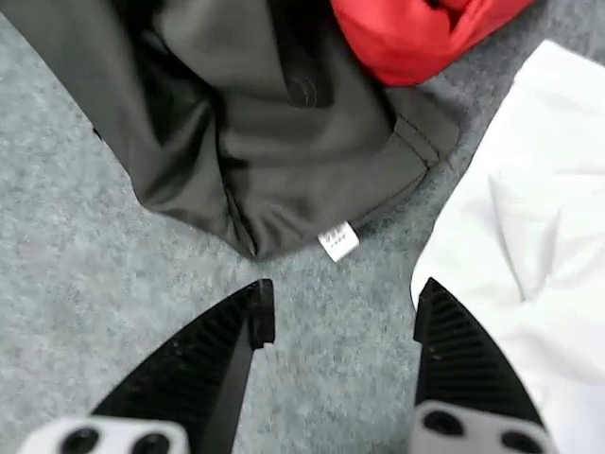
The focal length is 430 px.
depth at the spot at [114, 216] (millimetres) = 217
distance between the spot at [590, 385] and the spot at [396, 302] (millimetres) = 101
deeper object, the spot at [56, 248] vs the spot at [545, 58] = spot at [56, 248]
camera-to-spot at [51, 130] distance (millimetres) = 218
